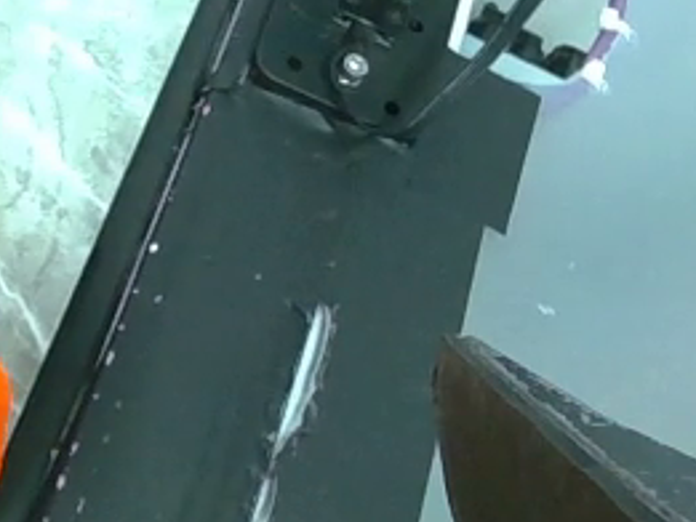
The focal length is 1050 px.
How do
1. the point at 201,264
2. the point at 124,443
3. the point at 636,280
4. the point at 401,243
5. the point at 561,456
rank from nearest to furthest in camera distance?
1. the point at 561,456
2. the point at 124,443
3. the point at 201,264
4. the point at 401,243
5. the point at 636,280

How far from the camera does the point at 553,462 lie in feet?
0.34

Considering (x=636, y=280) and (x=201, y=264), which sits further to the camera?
(x=636, y=280)

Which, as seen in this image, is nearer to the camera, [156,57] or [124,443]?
[124,443]

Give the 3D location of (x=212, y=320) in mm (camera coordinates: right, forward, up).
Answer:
(-46, 349, -20)

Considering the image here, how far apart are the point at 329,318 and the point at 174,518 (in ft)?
0.29

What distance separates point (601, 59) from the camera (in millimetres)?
452

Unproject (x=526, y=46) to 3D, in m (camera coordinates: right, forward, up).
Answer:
(0.072, 0.438, 0.088)

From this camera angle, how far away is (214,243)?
0.36 m

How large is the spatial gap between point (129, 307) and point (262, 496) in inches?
2.94

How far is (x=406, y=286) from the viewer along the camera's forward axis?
1.250 feet

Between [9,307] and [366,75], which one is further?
[366,75]

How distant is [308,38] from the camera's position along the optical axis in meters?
0.39

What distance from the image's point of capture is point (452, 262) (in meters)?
0.39

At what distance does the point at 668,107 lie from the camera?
0.46m

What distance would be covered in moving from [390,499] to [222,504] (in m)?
0.06

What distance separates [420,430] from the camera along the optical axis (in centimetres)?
36.5

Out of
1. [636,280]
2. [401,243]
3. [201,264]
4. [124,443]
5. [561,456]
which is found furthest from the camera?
[636,280]

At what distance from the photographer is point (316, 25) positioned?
394 mm

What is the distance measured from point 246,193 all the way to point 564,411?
10.43 inches

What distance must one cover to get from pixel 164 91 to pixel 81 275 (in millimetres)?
78

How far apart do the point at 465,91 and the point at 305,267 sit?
0.10 m

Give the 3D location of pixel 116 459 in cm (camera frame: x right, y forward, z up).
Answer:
(-7.3, 32.2, -6.2)
